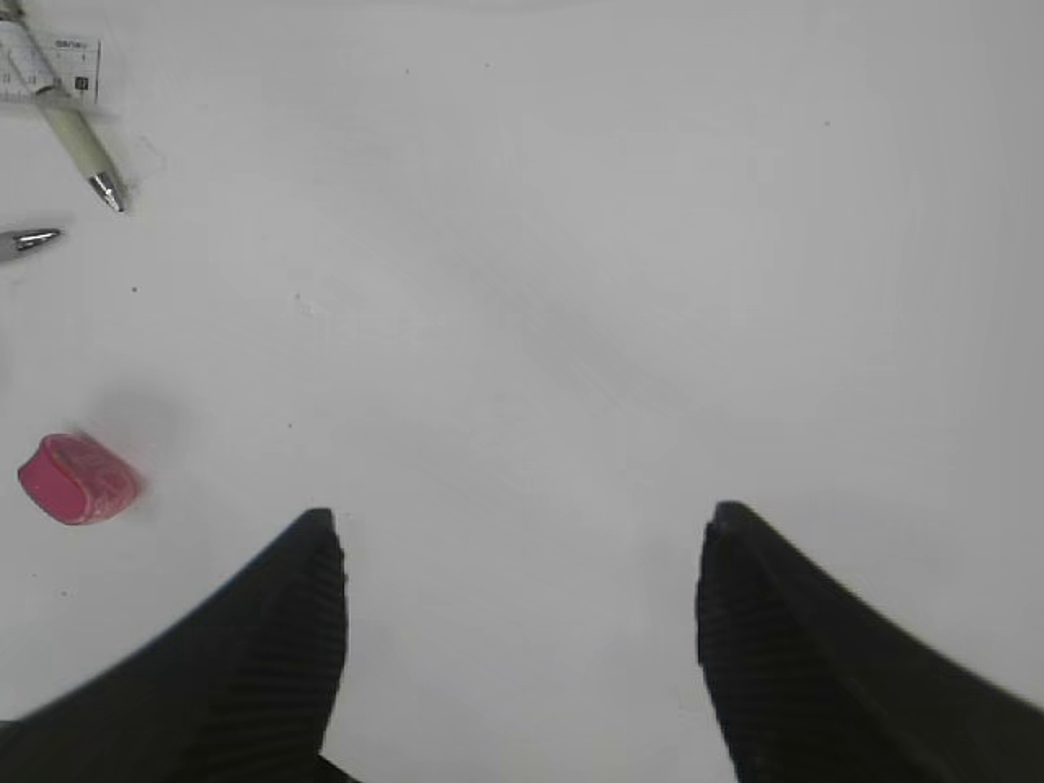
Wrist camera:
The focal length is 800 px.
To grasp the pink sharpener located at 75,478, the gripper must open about 39 millimeters.
